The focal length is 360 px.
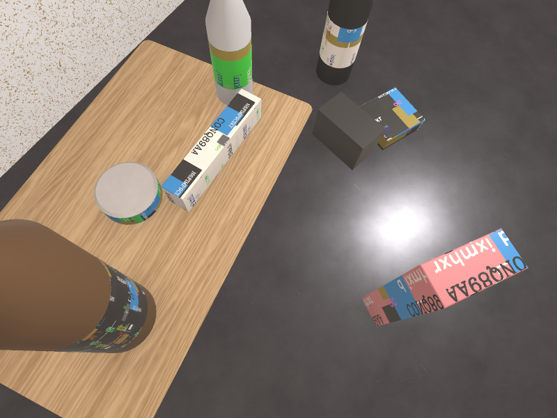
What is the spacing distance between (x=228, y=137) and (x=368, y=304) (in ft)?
0.975

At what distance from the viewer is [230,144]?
0.526m

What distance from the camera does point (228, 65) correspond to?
509 mm

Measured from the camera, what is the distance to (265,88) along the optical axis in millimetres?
610

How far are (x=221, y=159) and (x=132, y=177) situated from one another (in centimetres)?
12.4

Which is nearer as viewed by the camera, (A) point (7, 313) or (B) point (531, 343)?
(A) point (7, 313)

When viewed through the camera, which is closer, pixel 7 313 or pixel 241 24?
pixel 7 313

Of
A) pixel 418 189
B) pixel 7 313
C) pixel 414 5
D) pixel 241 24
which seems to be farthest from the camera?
pixel 414 5

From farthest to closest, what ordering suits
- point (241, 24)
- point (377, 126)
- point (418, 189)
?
1. point (418, 189)
2. point (377, 126)
3. point (241, 24)

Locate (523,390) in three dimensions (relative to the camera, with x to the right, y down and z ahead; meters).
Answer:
(0.307, 0.227, 0.451)

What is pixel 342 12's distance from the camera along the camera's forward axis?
1.620 feet

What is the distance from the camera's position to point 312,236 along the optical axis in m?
0.514

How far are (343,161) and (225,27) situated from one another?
252 millimetres

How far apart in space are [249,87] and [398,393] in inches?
18.93

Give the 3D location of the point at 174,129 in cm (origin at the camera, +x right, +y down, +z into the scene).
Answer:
(-16.5, -12.6, 56.9)

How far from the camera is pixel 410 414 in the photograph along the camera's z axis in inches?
17.11

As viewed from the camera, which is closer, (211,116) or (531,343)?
(531,343)

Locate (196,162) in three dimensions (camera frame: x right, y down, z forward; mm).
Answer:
(-113, -64, 496)

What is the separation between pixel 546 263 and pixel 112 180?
62.3cm

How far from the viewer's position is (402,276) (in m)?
0.348

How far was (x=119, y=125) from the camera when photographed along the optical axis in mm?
566

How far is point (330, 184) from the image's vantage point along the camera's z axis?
21.56 inches

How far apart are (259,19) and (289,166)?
0.313 meters
